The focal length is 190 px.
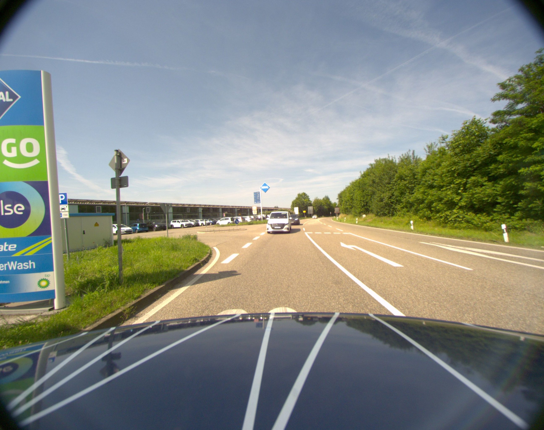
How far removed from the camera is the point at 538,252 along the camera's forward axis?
8206mm

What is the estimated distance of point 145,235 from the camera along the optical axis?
24.7 metres

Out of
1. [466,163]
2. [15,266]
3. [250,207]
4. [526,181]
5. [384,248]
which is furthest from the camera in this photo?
[250,207]

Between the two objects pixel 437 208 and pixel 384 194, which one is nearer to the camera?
pixel 437 208

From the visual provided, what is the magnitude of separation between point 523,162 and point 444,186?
275 inches

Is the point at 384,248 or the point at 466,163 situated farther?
the point at 466,163

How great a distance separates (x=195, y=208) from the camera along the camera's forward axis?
47.6 meters

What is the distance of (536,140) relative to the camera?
34.2 ft

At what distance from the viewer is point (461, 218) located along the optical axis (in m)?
15.3

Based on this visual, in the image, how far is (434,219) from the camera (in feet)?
60.5

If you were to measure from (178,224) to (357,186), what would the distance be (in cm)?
3687

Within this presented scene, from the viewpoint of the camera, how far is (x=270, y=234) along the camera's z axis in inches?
638

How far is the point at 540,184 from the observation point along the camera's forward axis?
10.4m

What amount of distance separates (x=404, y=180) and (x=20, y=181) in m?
30.7

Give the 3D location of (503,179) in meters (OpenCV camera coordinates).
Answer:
(15.43, -2.49, 12.77)

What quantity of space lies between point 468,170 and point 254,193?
30.3m

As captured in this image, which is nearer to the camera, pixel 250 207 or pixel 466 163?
pixel 466 163

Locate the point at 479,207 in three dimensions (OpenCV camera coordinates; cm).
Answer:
(1550, -75, 1438)

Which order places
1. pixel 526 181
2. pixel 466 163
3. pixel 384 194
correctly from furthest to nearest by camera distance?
pixel 384 194 > pixel 466 163 > pixel 526 181

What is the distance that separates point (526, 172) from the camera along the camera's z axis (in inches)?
423

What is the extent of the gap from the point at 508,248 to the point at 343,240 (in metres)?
7.47

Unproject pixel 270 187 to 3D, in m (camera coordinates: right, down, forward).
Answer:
(-0.58, -5.79, 37.78)

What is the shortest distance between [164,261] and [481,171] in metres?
21.3
